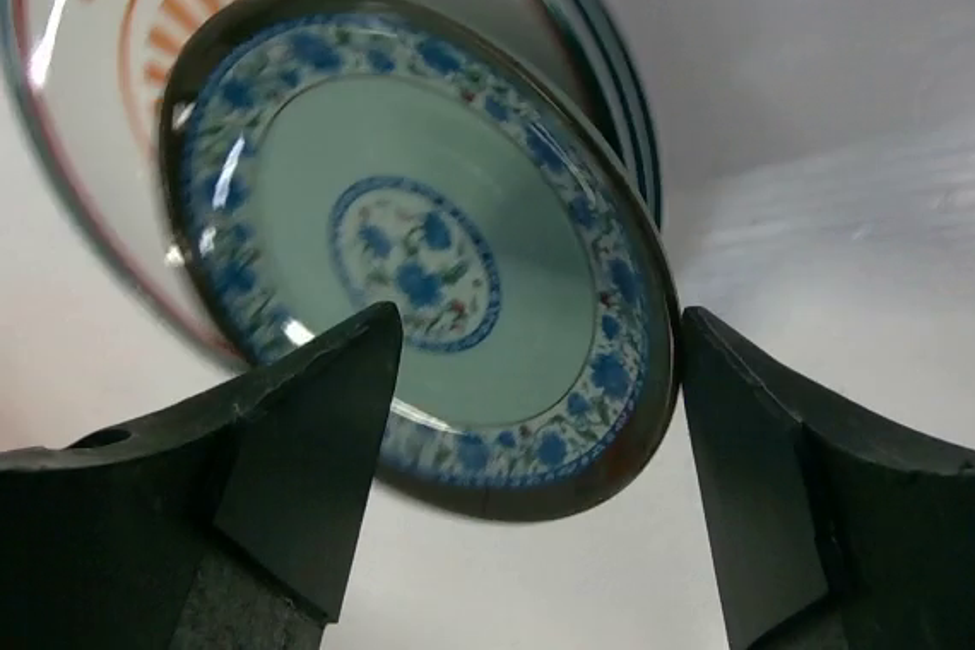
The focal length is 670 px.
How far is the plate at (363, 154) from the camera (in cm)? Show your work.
Actual size ≈ 14.5 cm
Opposite edges: (185, 47), (661, 435)
Apparent size = √((661 − 185)² + (435 − 47)²) = 614 px
Depth = focal length × actual size ÷ apparent size = 670 × 14.5 ÷ 614 = 15.8 cm
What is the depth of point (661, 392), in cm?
14.6
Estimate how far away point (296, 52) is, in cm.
15.2
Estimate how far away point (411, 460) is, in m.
0.186
